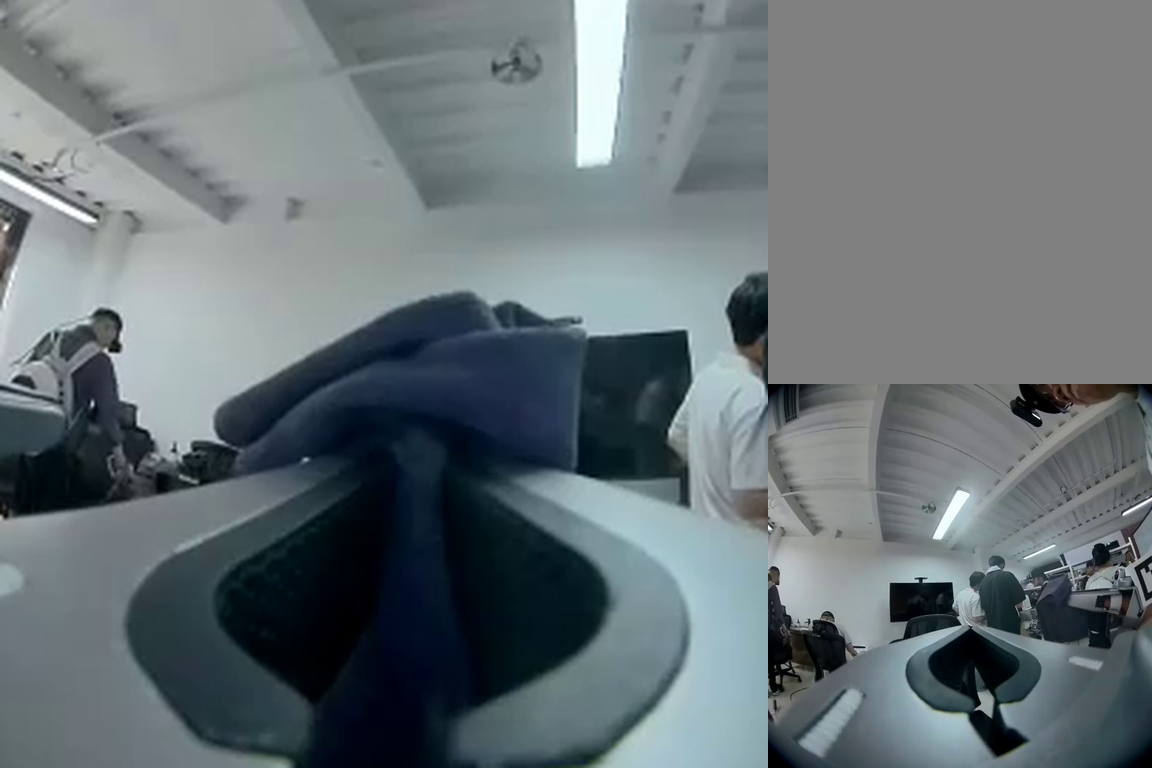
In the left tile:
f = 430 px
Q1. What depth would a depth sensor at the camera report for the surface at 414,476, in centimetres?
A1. The camera is 11.7 cm from the surface at 414,476.

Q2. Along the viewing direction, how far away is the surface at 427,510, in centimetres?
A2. The depth is 11.8 cm.

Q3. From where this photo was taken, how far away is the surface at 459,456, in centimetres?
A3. It's 11.5 cm away.

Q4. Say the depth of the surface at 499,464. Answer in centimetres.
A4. The surface at 499,464 sits about 10.9 cm away.

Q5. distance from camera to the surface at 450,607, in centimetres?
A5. Roughly 12.3 cm from the viewpoint.

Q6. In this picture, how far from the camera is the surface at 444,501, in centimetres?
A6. 11.7 cm from the camera.

